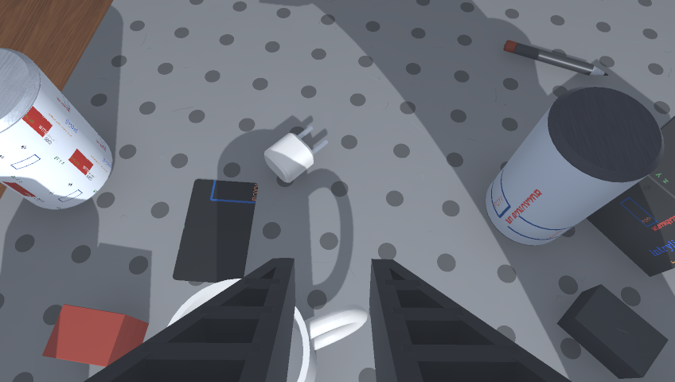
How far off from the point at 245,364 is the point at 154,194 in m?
0.331

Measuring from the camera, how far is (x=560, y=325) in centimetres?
31.8

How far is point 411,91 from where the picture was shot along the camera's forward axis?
1.343ft

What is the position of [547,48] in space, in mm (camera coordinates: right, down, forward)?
(211, -144, 435)

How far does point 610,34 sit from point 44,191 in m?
0.537

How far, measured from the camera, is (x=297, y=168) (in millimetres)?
350

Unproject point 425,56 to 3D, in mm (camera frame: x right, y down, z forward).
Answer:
(87, -133, 428)

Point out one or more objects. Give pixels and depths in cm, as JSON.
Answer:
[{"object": "box", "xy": [645, 214], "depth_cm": 30.6}, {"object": "charger", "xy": [291, 155], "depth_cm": 34.9}, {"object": "card", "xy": [216, 231], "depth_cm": 34.6}, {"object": "can", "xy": [574, 164], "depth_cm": 24.2}, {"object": "block", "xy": [94, 336], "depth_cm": 27.3}, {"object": "pen", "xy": [552, 58], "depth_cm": 41.7}]

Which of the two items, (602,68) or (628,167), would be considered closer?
(628,167)

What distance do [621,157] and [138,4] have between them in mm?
457

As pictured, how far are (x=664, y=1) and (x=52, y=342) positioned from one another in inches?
25.10

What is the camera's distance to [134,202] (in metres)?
0.356

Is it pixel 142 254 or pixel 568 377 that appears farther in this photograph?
pixel 142 254

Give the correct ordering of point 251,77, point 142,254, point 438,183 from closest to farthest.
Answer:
point 142,254 < point 438,183 < point 251,77

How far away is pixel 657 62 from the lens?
0.429 m

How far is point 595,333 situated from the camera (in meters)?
0.292

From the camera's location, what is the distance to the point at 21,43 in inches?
53.10

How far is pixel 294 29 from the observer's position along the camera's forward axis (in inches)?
17.31
